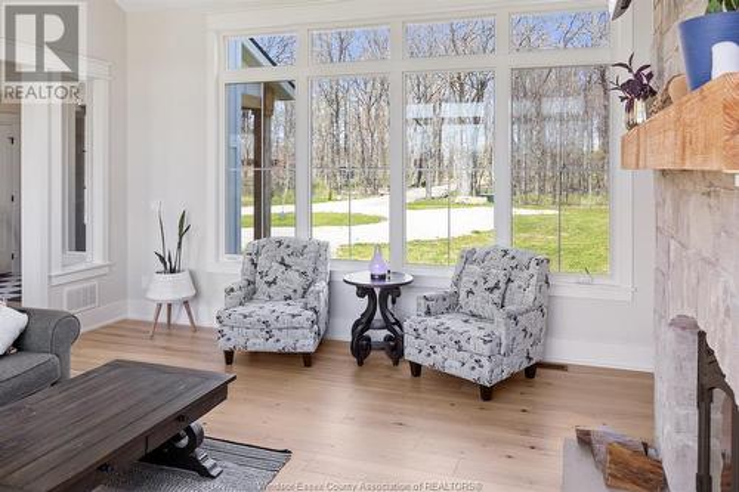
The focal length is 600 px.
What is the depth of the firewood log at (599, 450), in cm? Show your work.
Endpoints: (578, 442), (648, 444)
Real size ≈ 32.0 cm
Apparent size = √((648 − 578)² + (444 − 442)²) = 70 px
Depth = focal length × real size / apparent size = 600 × 32.0 / 70 = 274.3 cm
